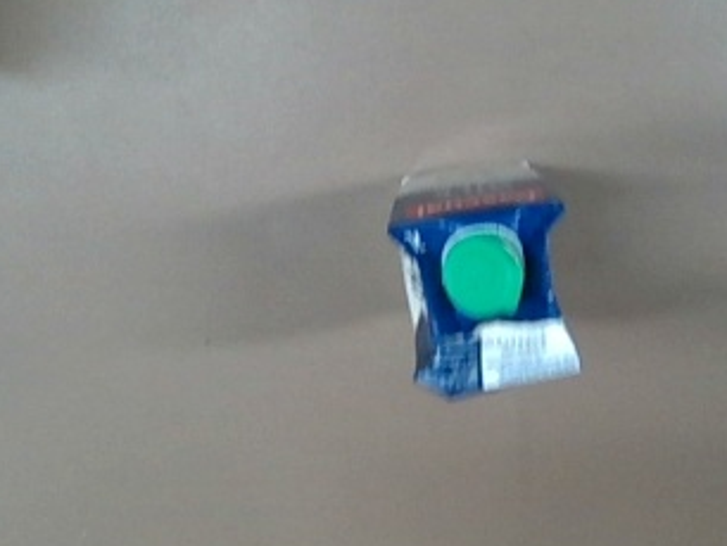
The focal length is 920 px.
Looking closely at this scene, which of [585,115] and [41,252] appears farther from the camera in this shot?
[41,252]

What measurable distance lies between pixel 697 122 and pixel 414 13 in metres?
0.178

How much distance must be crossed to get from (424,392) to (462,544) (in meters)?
0.107

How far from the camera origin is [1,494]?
1.983 ft

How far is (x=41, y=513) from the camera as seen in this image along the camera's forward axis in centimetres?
60.5

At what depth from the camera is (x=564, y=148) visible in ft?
1.765

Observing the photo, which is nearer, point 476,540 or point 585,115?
point 585,115

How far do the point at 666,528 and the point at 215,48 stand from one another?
410 millimetres

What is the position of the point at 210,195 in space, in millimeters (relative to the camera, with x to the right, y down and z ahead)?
(-90, -46, 557)

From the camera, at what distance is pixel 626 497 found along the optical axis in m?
0.579

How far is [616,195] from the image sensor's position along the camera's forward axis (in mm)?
542

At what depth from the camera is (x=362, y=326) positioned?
1.862 feet

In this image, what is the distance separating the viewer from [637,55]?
1.721ft

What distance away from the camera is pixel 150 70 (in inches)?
21.42

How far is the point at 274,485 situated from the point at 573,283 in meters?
0.228

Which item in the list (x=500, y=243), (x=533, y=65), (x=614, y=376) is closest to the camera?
(x=500, y=243)

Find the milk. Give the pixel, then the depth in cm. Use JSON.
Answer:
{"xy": [483, 295], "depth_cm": 34.8}

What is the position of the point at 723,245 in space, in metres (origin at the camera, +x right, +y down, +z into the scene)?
(0.219, -0.017, 0.543)
